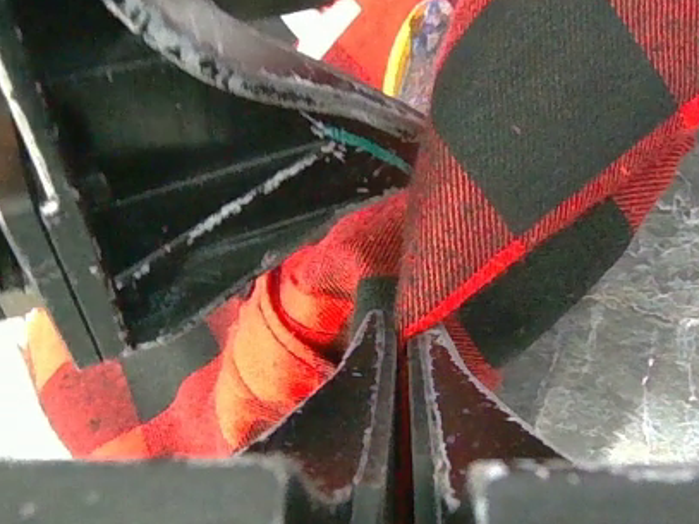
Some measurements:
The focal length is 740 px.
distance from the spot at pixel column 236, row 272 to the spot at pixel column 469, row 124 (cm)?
5cm

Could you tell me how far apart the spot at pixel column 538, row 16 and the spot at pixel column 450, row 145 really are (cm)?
3cm

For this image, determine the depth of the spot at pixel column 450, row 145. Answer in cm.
13cm

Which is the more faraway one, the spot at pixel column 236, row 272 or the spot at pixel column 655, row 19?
the spot at pixel column 236, row 272

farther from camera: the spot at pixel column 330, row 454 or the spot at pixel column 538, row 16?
the spot at pixel column 538, row 16

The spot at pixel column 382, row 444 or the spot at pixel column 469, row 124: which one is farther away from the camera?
the spot at pixel column 469, row 124

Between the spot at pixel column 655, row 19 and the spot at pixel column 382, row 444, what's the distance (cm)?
9cm

